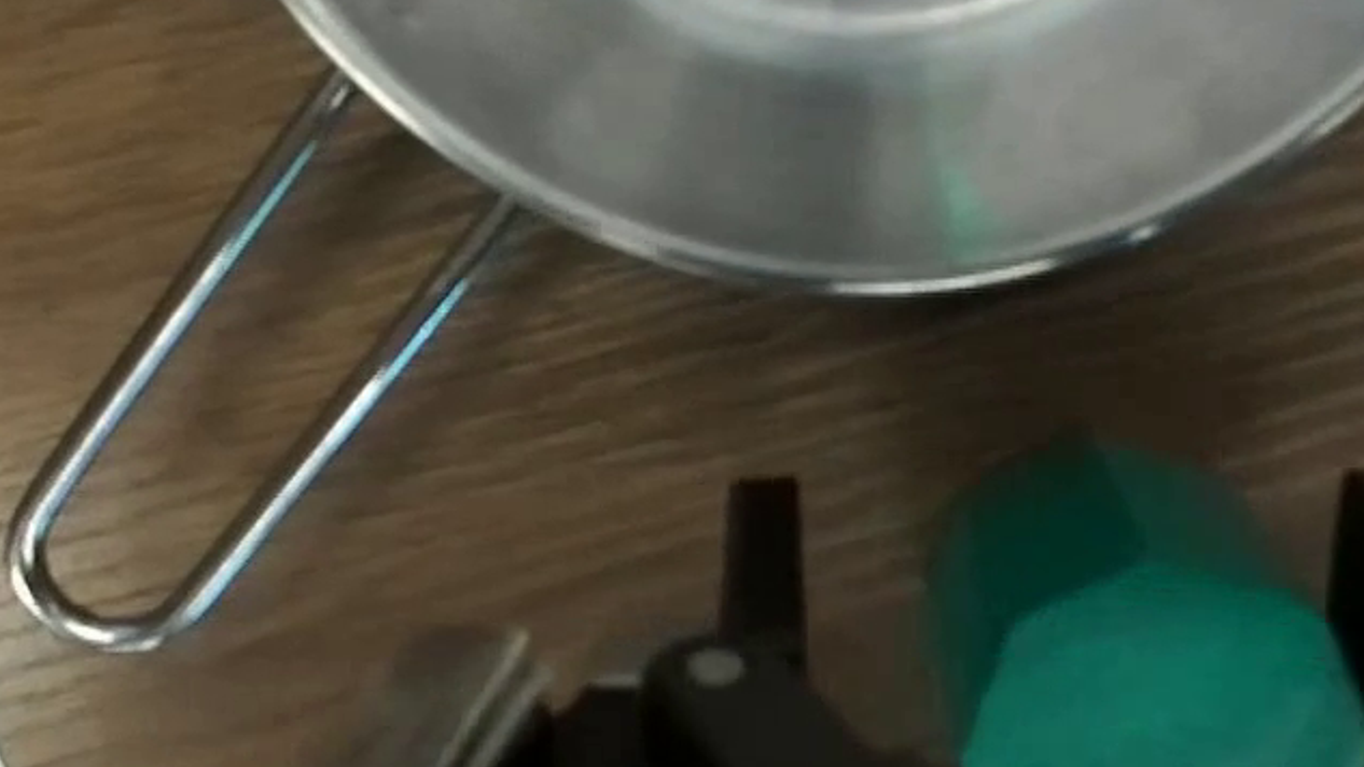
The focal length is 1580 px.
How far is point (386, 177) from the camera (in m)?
0.179
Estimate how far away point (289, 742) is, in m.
0.197
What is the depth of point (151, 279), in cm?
18.2
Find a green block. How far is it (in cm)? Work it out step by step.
Pixel: (1147, 686)
Endpoints: (960, 755), (1307, 601)
Size in the image = sqrt((1307 - 960)^2 + (755 - 601)^2) = 380 px
True size: about 3.4 cm
Distance from the camera = focal length * true size / size in the image = 1580 * 3.4 / 380 = 14.1 cm
